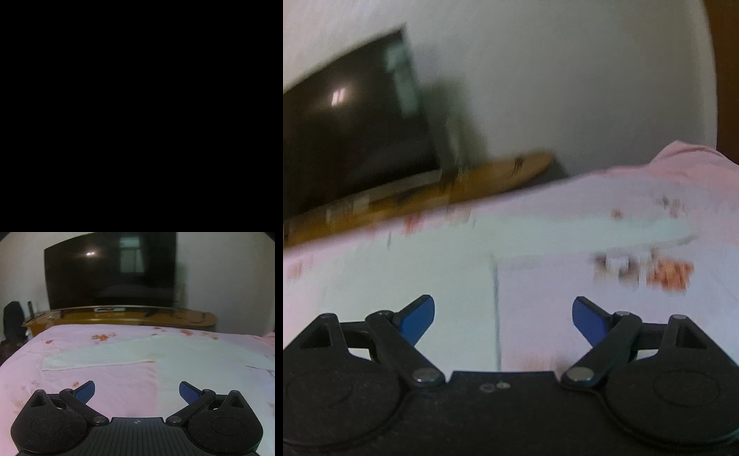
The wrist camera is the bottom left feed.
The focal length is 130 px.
(1) What is the Euclidean distance between the surface at (180,284) and the surface at (197,284)? A rough figure will do.
Solution: Estimated: 26 cm.
(2) Along the viewing direction, how far away is the pink floral bedsheet located at (103,383)? A rough figure will do.
Solution: Estimated at 33 cm.
(3) In this image, which is closer: the pale white long-sleeved garment located at (198,361) or the low wooden stand located at (120,318)?
Solution: It looks like the pale white long-sleeved garment is nearer.
(4) how far is it the large dark television located at (110,273) to the surface at (204,406)
A rough figure will do.
Solution: roughly 108 cm
(5) What's the depth of the surface at (97,318) in this frame? A rough figure will do.
Solution: 98 cm from the camera.
